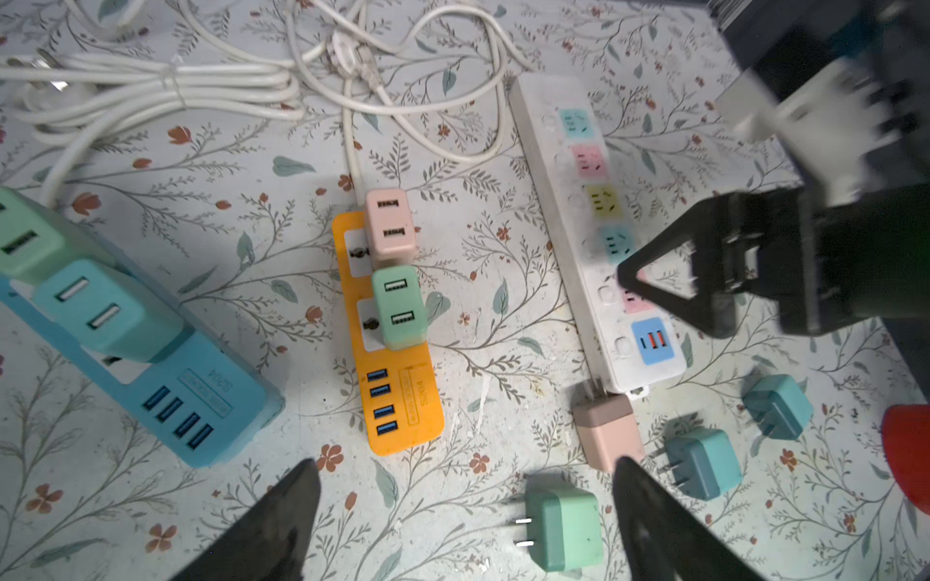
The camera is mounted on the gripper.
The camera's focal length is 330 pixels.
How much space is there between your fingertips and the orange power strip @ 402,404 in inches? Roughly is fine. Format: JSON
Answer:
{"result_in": 5}
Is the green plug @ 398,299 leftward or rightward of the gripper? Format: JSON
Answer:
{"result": "left"}
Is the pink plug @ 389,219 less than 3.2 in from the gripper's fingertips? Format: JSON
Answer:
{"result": false}
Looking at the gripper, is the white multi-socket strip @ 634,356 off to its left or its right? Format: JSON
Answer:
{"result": "right"}
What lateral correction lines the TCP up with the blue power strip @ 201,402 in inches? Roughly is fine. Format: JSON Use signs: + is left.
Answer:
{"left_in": 6}
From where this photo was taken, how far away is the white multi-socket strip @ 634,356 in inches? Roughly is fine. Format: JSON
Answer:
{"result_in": 11}
